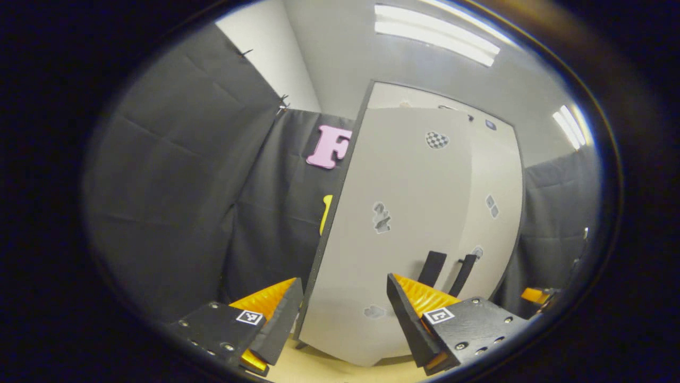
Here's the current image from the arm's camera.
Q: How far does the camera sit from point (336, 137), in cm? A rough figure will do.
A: Close to 105 cm.
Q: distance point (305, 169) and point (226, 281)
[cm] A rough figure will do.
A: It's about 98 cm.
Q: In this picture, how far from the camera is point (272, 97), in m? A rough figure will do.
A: It's about 1.01 m away.
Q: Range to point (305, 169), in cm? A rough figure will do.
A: I'd say 99 cm.
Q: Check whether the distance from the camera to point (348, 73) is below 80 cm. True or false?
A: False.
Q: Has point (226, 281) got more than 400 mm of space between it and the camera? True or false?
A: True.
